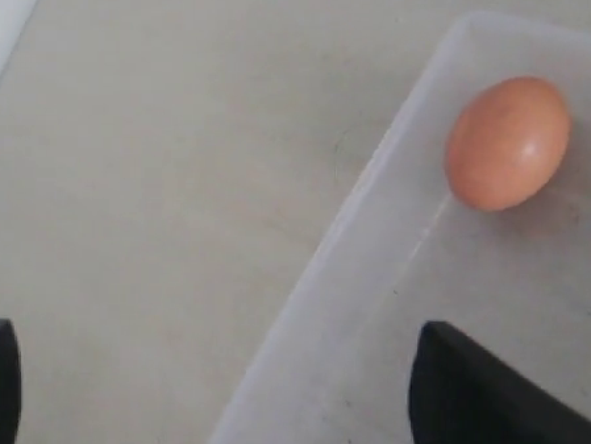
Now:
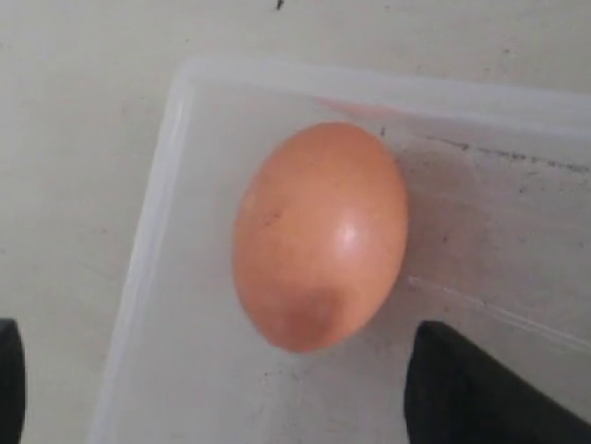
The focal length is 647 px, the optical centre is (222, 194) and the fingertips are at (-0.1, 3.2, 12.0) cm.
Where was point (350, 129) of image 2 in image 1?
[545, 83]
